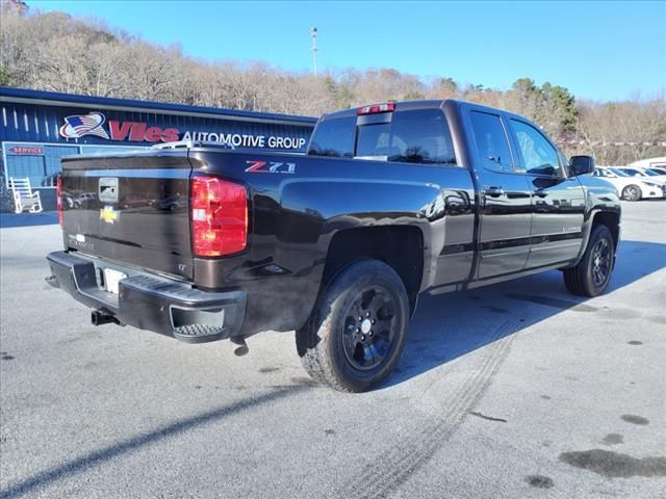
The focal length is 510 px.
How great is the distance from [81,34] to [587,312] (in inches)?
2481

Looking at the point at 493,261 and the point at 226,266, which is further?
the point at 493,261

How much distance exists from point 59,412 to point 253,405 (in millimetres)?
1200

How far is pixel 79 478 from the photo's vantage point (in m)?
2.49

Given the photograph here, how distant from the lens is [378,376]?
3547mm

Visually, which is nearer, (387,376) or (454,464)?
(454,464)

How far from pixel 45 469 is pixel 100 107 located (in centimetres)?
2136

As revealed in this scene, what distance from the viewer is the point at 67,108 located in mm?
20391

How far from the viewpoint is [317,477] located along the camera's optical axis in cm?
253

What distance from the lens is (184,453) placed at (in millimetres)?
2721

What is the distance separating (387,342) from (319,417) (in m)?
0.78

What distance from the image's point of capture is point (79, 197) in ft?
12.0

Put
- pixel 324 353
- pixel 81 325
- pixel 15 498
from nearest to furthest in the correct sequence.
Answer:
pixel 15 498 < pixel 324 353 < pixel 81 325

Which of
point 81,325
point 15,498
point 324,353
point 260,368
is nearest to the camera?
point 15,498

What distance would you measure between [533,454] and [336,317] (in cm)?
134

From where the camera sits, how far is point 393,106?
14.8ft

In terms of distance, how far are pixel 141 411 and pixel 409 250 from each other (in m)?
2.16

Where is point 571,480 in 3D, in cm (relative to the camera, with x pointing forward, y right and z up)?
(251, 118, -115)

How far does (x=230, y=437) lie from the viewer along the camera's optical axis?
2.90m

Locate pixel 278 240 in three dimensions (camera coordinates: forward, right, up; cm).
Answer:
(280, -30, 5)

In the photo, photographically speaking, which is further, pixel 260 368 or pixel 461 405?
pixel 260 368

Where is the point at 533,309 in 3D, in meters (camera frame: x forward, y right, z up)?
(5.66, 2.24, -0.67)

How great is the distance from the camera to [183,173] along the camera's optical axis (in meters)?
2.68
